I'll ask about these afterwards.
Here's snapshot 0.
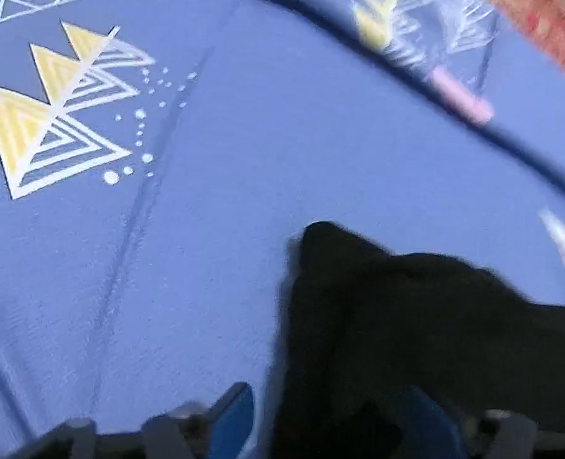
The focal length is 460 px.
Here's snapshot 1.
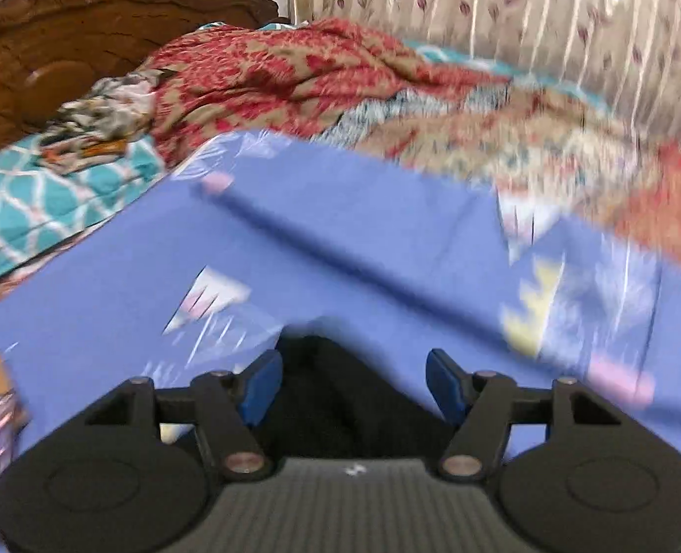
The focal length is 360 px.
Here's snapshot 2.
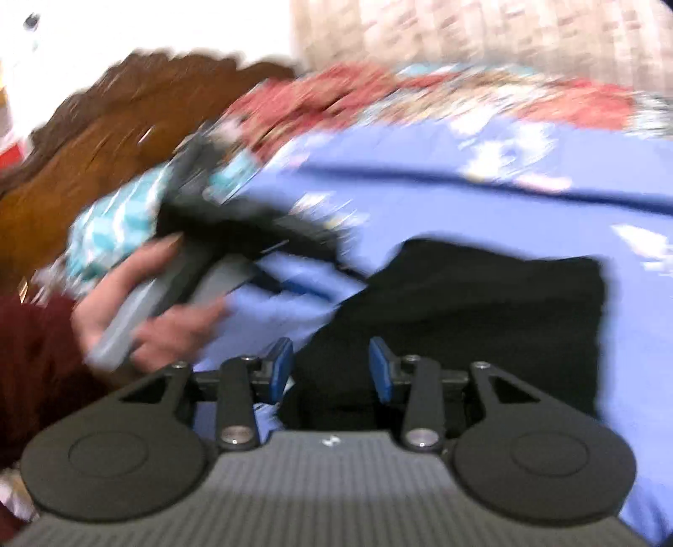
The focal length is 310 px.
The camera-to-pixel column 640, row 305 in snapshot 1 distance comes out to 303 mm.
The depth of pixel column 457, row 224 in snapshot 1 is 423 mm.
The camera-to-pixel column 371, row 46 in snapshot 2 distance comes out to 1178 mm.
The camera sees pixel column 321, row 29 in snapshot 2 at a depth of 1218 mm.
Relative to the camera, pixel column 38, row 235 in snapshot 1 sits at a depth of 454 mm.
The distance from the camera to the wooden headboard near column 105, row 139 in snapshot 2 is 770 mm.
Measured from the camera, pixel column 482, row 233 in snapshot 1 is 405 mm away.
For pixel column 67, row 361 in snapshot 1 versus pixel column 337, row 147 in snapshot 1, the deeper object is pixel column 337, row 147 in snapshot 1.
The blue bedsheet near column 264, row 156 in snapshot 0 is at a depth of 267 mm.
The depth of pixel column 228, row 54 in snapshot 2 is 1074 mm.
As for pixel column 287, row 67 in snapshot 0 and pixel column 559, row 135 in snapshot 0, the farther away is pixel column 559, row 135 in snapshot 0.
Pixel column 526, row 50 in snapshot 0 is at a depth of 474 mm.
